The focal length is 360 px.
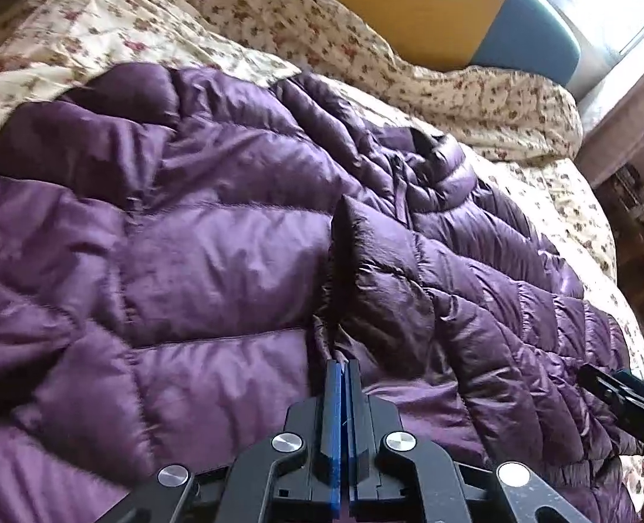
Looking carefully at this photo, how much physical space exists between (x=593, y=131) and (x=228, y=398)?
143.2 cm

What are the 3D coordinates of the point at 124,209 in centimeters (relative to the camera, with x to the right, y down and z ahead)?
(-7.8, -2.1, 12.7)

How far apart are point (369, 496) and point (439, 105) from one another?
0.870 m

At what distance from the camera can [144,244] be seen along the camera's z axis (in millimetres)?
125

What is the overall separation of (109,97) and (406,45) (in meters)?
0.737

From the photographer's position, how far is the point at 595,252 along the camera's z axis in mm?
693

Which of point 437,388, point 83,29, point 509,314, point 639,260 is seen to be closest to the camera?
point 437,388

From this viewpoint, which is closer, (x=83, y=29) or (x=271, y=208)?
(x=271, y=208)

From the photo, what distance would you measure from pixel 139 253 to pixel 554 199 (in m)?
0.981

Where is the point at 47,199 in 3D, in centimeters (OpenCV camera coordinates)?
(-10.3, -2.5, 10.6)

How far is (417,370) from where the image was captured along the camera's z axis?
0.148m

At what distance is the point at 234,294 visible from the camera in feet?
0.441

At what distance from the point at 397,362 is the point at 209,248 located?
0.089 meters

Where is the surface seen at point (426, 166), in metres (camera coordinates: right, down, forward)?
(0.078, -0.072, 0.259)

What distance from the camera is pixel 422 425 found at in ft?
0.445

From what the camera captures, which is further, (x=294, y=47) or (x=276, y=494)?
(x=294, y=47)

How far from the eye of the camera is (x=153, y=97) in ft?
0.489

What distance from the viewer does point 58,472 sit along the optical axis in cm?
7.1

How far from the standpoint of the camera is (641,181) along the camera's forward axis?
131.8 centimetres

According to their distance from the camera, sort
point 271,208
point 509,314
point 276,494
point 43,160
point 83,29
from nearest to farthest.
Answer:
point 276,494 → point 43,160 → point 271,208 → point 509,314 → point 83,29

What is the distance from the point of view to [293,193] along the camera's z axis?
180 millimetres

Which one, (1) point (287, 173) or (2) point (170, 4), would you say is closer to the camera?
(1) point (287, 173)
